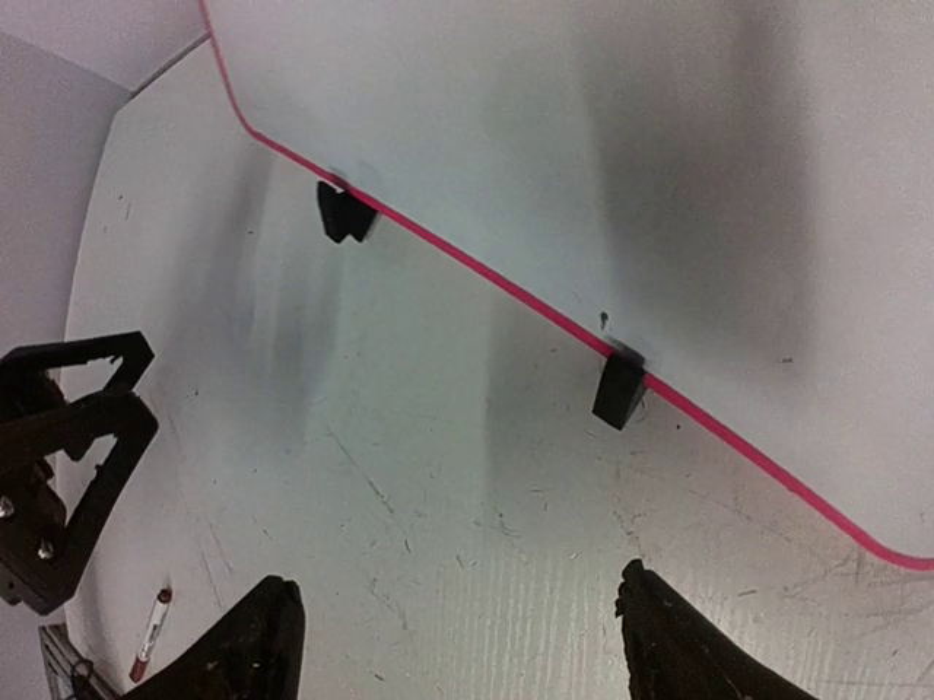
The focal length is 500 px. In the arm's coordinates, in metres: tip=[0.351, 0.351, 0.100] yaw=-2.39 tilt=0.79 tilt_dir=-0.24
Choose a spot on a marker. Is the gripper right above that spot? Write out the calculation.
Marker: at (164, 598)
Where the gripper would land: (595, 519)
Gap right in the image ≈ -0.321 m
Gap up in the image ≈ -0.101 m
Image right, in the arm's axes = (cos(yaw), sin(yaw)) = (cos(-2.39), sin(-2.39)) = (-0.731, -0.683)
Image up, in the arm's axes = (-sin(yaw), cos(yaw)) = (0.683, -0.731)
Move = gap right × image right + gap up × image up = -0.321 × (-0.731, -0.683) + (-0.101) × (0.683, -0.731) = (0.166, 0.293) m
Target = tip + move = (0.351, 0.351) + (0.166, 0.293) = (0.517, 0.644) m
Length of the move = √(0.166² + 0.293²) = 0.337 m
Lined up (within 0.02 m)? 0.337 ≥ 0.02, so no
